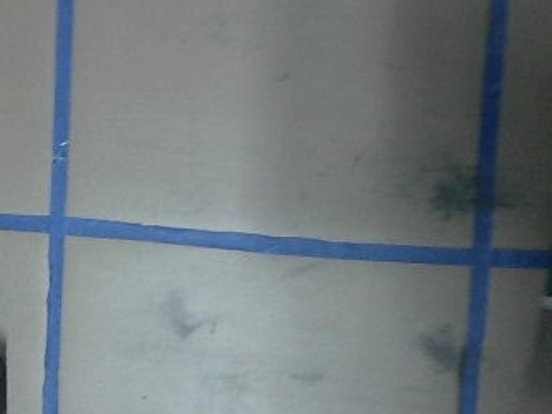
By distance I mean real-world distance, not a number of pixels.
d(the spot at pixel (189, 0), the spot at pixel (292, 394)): 9.3 inches.
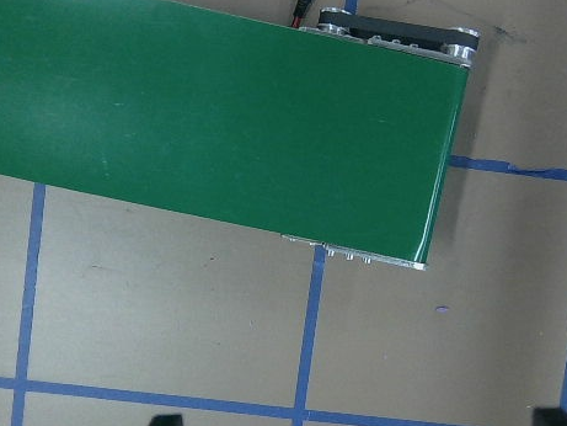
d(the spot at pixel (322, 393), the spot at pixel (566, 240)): 10.1 inches.
